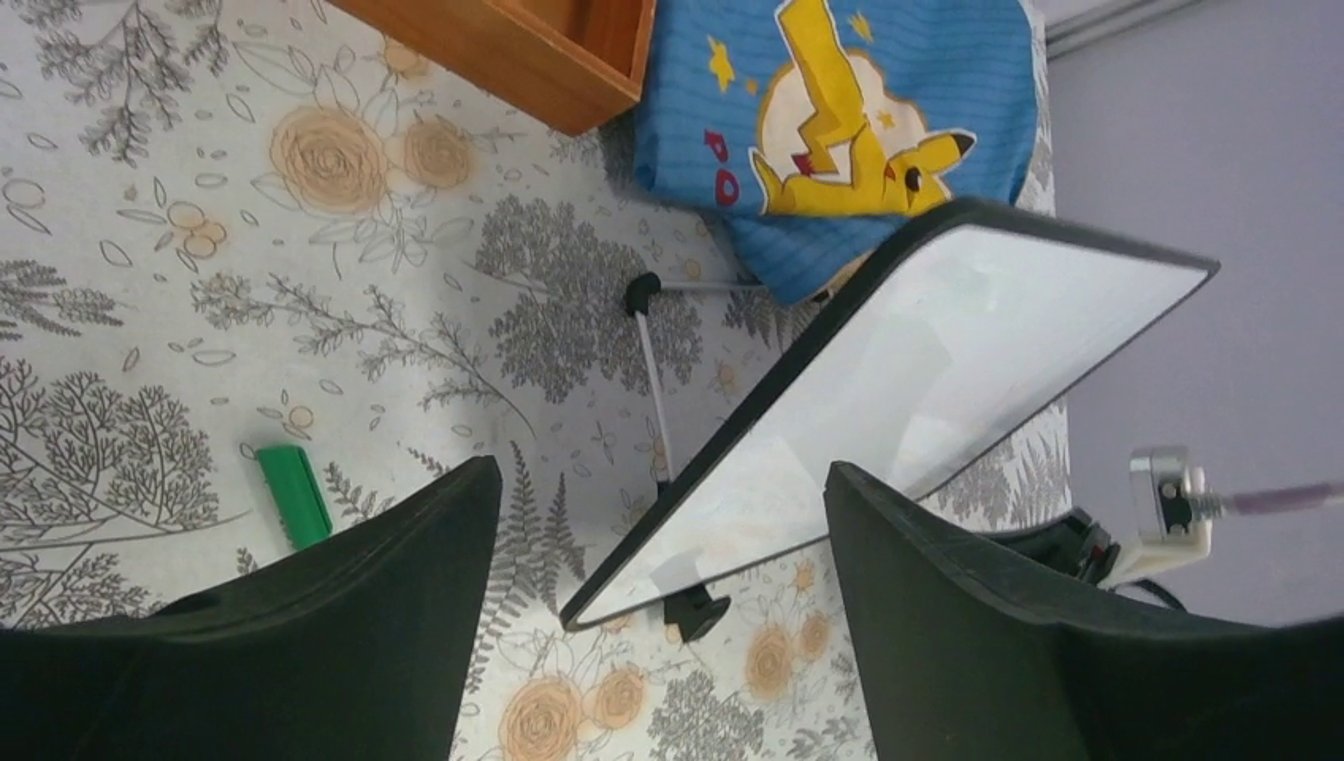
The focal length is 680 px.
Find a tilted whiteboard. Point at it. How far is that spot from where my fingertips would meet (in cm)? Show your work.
Where the fingertips would meet: at (665, 473), depth ≈ 14.9 cm
Tilted whiteboard: at (918, 381), depth ≈ 22.6 cm
Ahead = object depth - fingertip depth = 22.6 - 14.9 = 7.7 cm
Right of the fingertips ≈ 8.3 cm
Down from the fingertips ≈ -2.1 cm
Total distance = √(ahead² + right² + down²) = √(7.7² + 8.3² + (-2.1)²) = 11.5 cm
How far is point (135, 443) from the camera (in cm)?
20.1
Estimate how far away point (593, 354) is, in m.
0.315
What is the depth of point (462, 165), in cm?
27.8
